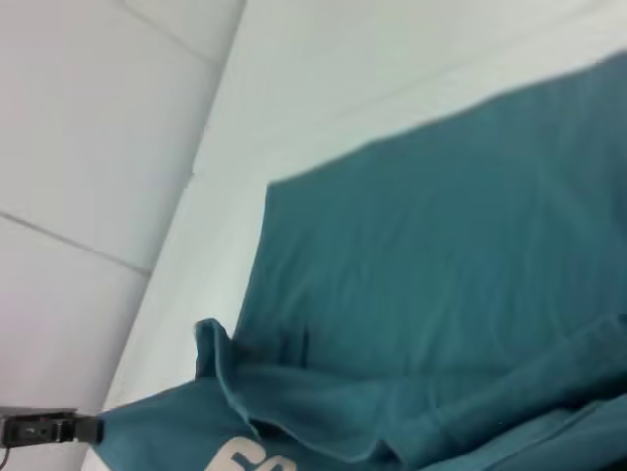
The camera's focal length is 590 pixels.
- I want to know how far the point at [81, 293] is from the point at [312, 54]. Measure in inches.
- I get 21.0in.
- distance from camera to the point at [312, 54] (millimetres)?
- It's about 784mm away.
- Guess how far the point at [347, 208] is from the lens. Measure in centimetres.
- It's roughly 58.6cm from the lens.
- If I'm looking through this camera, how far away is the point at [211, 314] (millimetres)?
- Its depth is about 739mm.
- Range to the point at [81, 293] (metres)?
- It's roughly 0.968m from the lens.
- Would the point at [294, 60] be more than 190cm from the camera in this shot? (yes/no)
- No.
